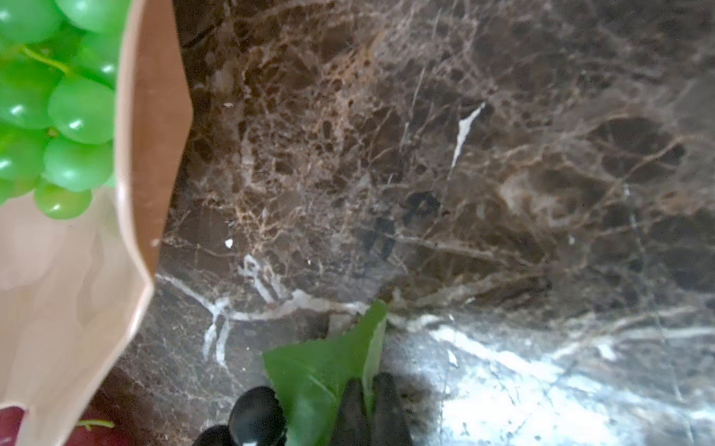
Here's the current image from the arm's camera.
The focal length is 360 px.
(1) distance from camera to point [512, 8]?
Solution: 88 mm
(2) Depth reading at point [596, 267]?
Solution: 94 mm
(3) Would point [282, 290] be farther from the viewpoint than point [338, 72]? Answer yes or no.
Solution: yes
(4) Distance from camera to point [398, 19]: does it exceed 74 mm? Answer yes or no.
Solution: yes
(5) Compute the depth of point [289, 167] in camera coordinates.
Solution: 129 mm
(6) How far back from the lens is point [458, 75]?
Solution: 98 mm
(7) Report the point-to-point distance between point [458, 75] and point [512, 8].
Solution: 21 mm
